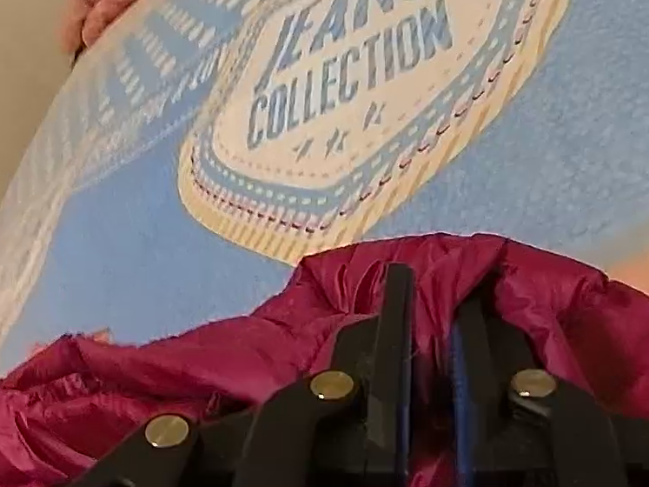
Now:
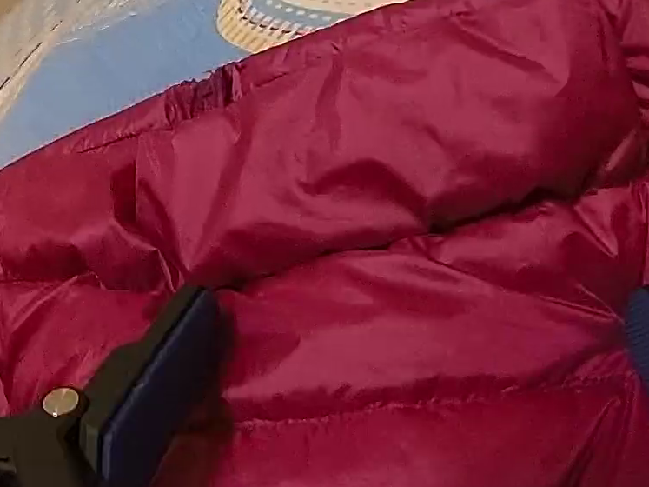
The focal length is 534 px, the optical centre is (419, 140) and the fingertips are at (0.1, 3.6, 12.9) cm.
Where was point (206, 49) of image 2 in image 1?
[172, 217]
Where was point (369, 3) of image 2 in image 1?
[279, 168]
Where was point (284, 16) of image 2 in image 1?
[222, 181]
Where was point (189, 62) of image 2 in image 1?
[161, 232]
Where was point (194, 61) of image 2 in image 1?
[164, 231]
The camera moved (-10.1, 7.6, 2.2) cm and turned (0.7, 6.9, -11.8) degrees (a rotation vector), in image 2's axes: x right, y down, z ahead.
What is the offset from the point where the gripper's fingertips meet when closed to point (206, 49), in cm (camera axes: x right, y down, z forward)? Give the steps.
In image 1: (172, 217)
Lens distortion: too large to triangulate
Estimated depth ≈ 32.1 cm
Right of the camera ≈ -13.8 cm
Down from the camera ≈ -5.9 cm
Offset = (right, down, depth) − fingertips = (-13.8, -5.9, 32.1) − (0.1, 3.6, 12.9) = (-13.9, -9.5, 19.2) cm
Between the fingers? no
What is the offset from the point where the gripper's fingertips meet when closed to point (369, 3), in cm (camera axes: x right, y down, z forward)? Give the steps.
In image 1: (279, 168)
Lens distortion: small
With the camera's turn undone = (279, 168) rotated by (-0.7, -6.9, 11.8) degrees = (204, 139)
Disparity in x = 204 − 369 = -165 px
Pixels from centre = 204 − 419 = -215 px
Depth = (focal length × move right − pixels from centre × move ahead) ÷ disparity = (534 × (-10.1) − (-215) × 2.2) ÷ (-165) = (-5393.4 − (-473)) ÷ (-165) = -4920.4 ÷ (-165) = 29.8 cm
Right of the camera ≈ -2.9 cm
Down from the camera ≈ -7.9 cm
Offset = (right, down, depth) − fingertips = (-2.9, -7.9, 29.8) − (0.1, 3.6, 12.9) = (-3.0, -11.5, 16.9) cm
Between the fingers? no
